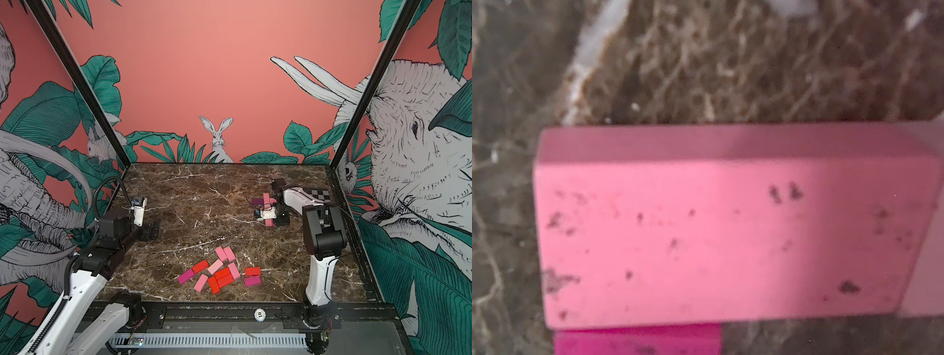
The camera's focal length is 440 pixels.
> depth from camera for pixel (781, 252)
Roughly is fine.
7 cm
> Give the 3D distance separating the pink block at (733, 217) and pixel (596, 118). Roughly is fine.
3 cm
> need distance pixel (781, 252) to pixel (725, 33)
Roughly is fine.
3 cm
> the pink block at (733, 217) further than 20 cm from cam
no
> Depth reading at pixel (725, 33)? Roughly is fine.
7 cm
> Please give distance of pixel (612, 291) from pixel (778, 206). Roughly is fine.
3 cm
